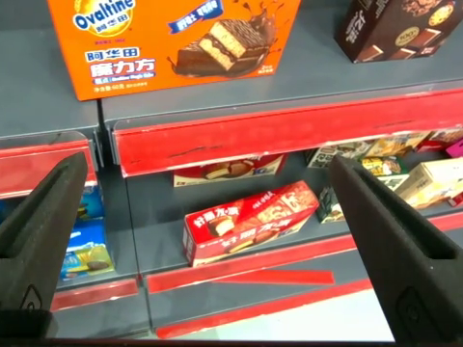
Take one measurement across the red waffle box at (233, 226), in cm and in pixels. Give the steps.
Physical size ≈ 25.8 cm
Opposite edges: (183, 243), (316, 199)
Size in pixels = sqrt((316 - 183)^2 + (243 - 199)^2) = 140 px
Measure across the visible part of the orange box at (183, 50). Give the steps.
Physical size ≈ 17.4 cm
Opposite edges: (62, 50), (283, 50)
Size in pixels = 283 - 62 = 221 px
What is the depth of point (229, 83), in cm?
27.7
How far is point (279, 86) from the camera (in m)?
0.278
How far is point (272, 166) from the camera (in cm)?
68.6
